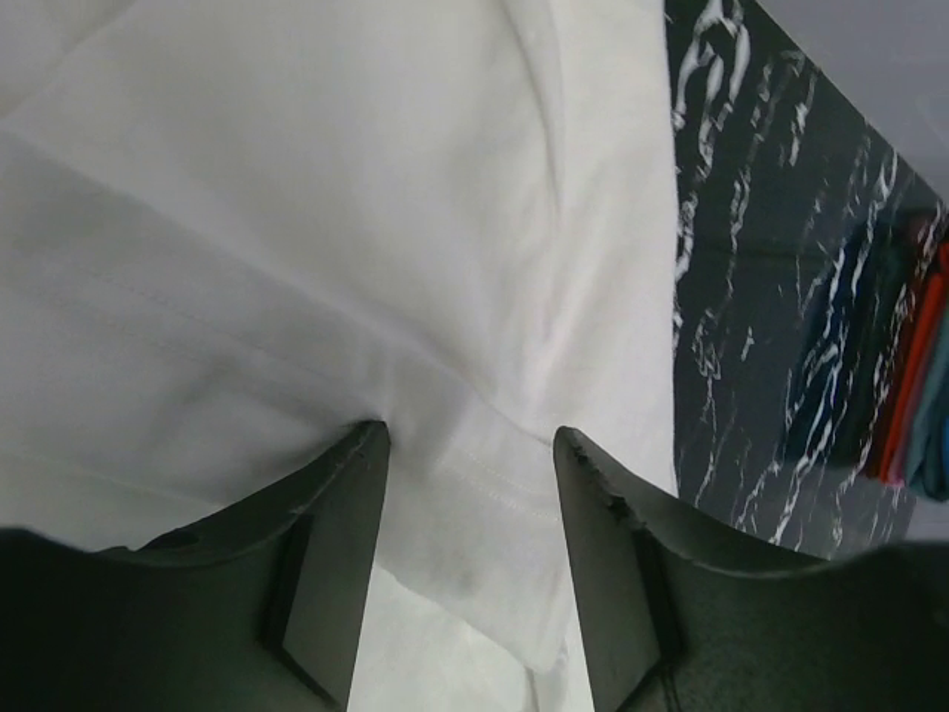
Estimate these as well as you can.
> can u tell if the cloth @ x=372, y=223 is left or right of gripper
Left, I think.
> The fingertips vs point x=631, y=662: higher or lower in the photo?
The fingertips are higher in the photo.
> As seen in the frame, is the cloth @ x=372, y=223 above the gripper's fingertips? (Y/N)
Y.
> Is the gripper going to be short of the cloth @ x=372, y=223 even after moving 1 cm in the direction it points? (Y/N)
Y
